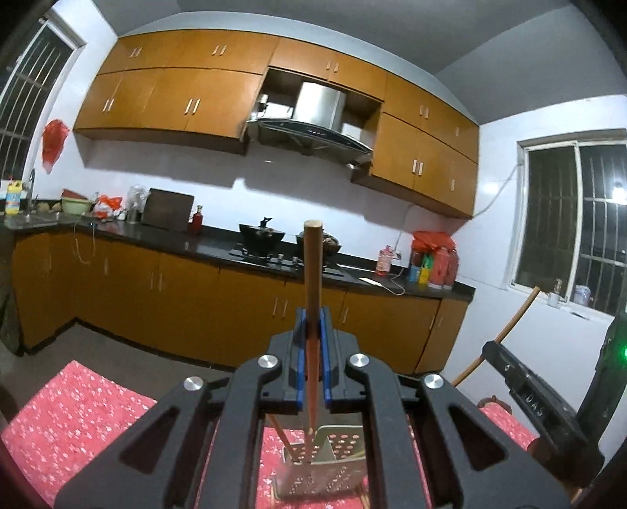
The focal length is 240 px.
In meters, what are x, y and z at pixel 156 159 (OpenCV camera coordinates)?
(-1.304, -0.804, 1.581)

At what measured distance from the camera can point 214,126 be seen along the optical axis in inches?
52.10

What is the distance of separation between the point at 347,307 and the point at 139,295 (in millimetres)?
1307

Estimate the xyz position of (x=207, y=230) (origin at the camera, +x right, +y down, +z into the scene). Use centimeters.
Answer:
(-81.7, -19.9, 174.3)

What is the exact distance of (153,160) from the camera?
1.576m

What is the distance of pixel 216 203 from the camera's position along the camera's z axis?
1.747 meters

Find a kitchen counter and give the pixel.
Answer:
(219, 242)

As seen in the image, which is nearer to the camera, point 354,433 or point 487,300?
point 354,433

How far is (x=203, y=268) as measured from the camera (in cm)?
125.1

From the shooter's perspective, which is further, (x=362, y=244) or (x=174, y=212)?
(x=362, y=244)

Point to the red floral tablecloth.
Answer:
(70,423)

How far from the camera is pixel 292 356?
8.0cm

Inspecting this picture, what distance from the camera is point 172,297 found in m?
1.231

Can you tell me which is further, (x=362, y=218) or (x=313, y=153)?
(x=362, y=218)

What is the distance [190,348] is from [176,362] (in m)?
0.172

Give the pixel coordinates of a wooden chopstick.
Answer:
(313,274)

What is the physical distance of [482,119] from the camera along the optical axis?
169.4 cm

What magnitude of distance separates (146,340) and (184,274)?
573mm

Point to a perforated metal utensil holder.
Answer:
(325,474)

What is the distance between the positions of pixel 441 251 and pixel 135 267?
2.251 m

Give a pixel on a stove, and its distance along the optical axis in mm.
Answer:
[278, 262], 1458 mm

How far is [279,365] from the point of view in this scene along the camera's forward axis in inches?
2.90
